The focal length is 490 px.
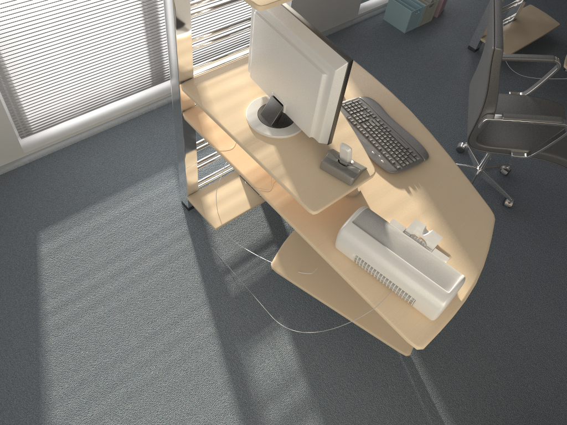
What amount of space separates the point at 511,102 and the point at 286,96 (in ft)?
5.37

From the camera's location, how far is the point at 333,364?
2313 mm

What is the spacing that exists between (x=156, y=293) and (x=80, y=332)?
1.27 ft

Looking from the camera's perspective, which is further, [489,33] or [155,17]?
[155,17]

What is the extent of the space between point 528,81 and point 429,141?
221 cm

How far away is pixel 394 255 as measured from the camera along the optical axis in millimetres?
1649

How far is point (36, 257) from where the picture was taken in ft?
8.14

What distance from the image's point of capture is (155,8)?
283 cm

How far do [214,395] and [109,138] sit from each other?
1.71 meters

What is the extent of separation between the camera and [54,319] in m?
2.30

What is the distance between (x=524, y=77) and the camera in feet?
12.8

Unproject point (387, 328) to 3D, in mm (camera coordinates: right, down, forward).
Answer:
(456, 509, 2146)

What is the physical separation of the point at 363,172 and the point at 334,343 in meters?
0.94

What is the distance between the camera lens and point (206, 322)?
7.78ft

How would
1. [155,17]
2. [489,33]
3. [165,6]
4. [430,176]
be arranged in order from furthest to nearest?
[155,17] > [489,33] > [430,176] > [165,6]

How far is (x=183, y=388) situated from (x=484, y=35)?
349cm

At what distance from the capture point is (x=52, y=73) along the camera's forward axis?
267 centimetres

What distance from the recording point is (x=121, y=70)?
2960 mm

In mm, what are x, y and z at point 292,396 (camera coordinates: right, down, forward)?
(38, 826, 2202)

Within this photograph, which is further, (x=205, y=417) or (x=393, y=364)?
(x=393, y=364)

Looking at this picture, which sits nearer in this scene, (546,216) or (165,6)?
(165,6)

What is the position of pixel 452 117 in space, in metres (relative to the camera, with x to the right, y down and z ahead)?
(1.21, -0.68, 3.51)

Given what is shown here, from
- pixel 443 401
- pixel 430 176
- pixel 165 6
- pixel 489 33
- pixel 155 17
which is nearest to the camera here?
pixel 165 6
